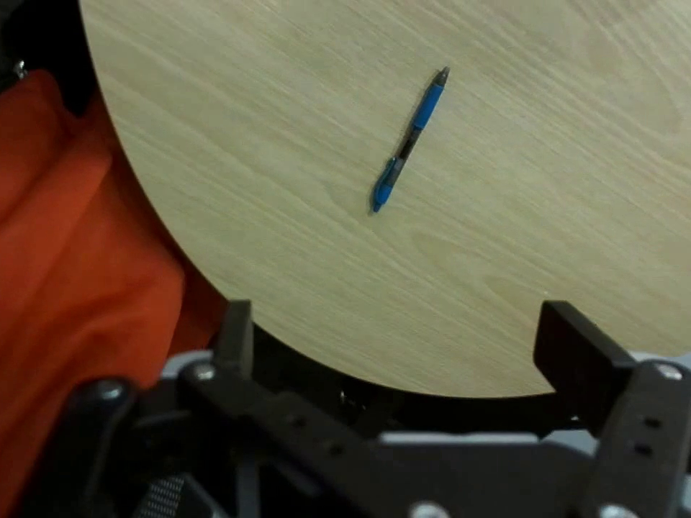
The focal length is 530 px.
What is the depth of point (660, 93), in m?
0.495
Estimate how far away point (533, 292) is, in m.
0.612
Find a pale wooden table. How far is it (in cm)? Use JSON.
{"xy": [584, 216], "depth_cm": 56.6}
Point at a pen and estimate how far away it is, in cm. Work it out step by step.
Location: (408, 144)
Endpoints: (371, 210), (448, 67)
Size in the image = √((448 - 371)² + (210 - 67)²) = 162 px
True size ≈ 14.3 cm
Distance from the camera = focal length × true size / size in the image = 530 × 14.3 / 162 = 46.8 cm
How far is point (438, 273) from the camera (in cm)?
57.8
